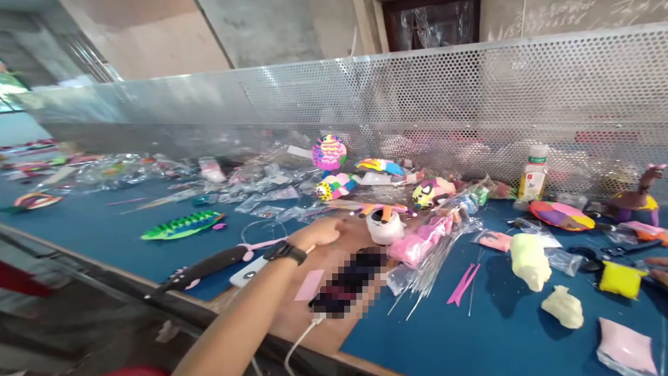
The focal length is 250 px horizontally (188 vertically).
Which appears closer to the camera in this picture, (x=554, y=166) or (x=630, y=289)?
(x=630, y=289)

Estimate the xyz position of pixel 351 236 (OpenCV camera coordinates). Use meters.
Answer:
(0.043, 0.155, 0.622)

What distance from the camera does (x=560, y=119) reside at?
0.508 m

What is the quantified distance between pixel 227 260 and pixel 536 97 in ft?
2.973

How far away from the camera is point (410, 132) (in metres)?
0.700

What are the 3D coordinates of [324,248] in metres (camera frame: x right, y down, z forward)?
(-0.017, 0.182, 0.610)

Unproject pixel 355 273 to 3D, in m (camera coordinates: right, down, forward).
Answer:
(0.043, 0.218, 0.498)

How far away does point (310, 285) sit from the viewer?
508 mm

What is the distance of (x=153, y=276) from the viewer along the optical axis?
0.693m

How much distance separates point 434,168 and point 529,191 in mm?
294

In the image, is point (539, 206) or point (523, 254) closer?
point (523, 254)

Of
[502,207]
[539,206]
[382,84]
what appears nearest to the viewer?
[539,206]

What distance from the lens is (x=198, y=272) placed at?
2.068ft

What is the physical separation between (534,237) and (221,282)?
0.614m

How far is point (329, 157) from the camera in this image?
0.894 metres

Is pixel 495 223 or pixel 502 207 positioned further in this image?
pixel 502 207

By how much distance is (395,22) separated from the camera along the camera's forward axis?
2183 millimetres

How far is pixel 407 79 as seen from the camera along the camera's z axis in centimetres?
61.0

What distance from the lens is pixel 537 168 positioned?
502 mm

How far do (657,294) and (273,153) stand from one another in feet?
3.868

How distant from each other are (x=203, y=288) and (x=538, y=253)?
63.4 centimetres

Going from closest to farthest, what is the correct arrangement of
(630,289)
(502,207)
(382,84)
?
(630,289) < (502,207) < (382,84)

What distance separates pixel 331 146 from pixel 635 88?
90.5 cm
